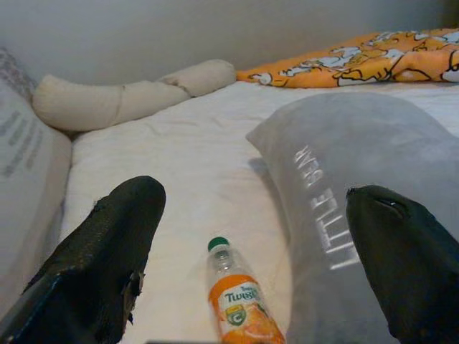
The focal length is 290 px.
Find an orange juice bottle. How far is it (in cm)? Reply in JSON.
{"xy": [244, 320], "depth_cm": 25.7}
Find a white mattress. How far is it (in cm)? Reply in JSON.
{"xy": [191, 146], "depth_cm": 73.7}
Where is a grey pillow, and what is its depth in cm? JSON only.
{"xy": [324, 145], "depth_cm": 32.2}
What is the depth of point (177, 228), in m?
0.469
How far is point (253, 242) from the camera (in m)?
0.410
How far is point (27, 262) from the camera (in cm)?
40.2
